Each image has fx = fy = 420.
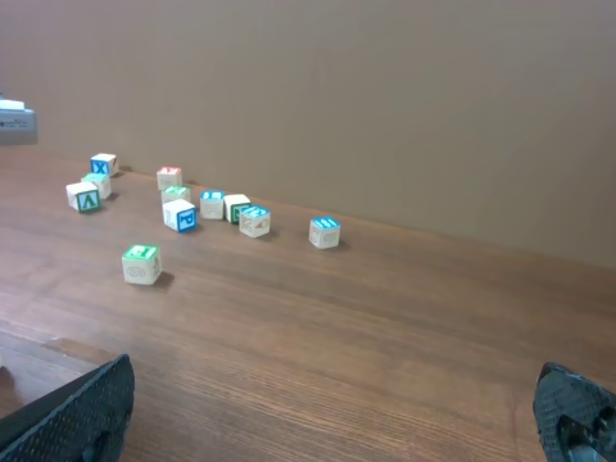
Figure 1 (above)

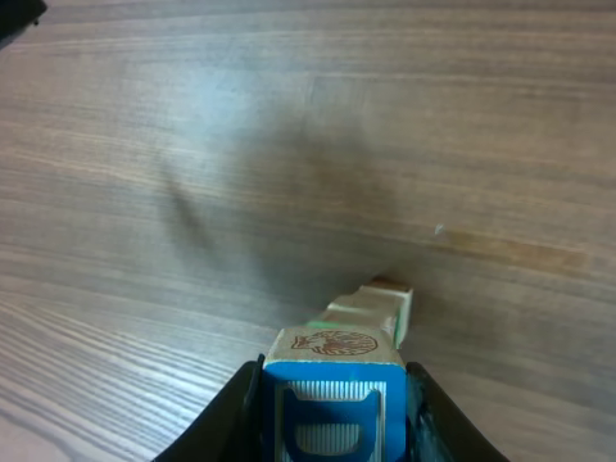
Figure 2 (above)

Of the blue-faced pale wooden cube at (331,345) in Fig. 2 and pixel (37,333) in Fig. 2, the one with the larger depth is pixel (37,333) in Fig. 2.
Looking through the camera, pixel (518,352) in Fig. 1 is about 39.1cm away.
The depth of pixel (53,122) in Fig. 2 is 37.4cm.
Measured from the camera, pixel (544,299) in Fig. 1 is 47.6cm away.
